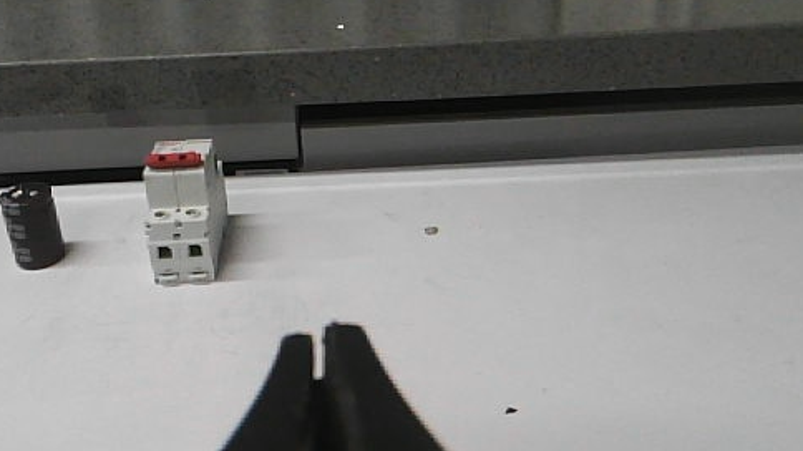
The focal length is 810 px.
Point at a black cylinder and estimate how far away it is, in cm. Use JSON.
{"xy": [29, 209], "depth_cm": 48.0}
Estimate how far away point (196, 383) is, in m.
0.395
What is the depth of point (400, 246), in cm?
49.6
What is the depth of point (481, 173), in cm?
57.6
